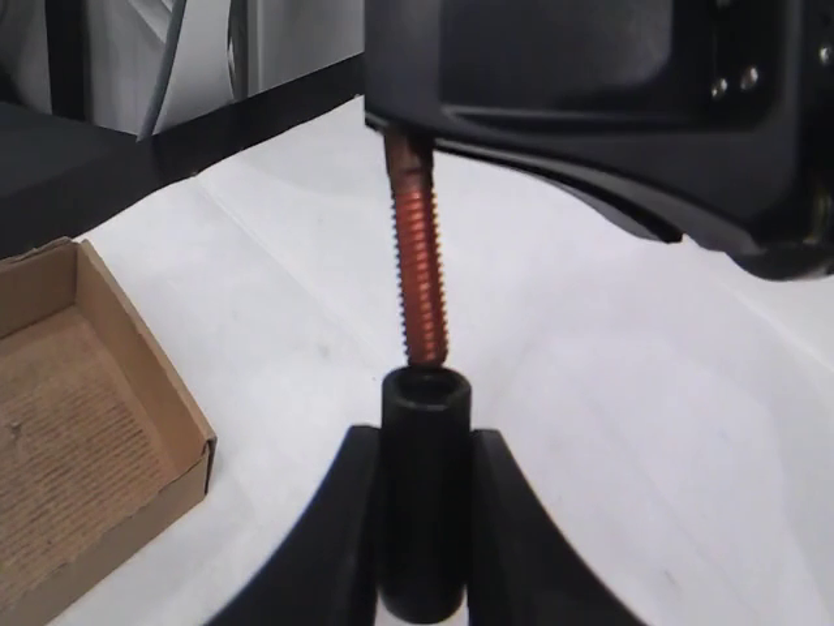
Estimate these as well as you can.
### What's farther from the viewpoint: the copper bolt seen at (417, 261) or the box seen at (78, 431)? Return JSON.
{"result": "box"}

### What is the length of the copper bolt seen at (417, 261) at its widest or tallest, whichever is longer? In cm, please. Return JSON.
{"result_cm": 3.8}

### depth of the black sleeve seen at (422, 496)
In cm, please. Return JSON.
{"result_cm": 10.2}

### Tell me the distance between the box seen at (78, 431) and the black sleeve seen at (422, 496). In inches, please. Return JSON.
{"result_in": 10.1}

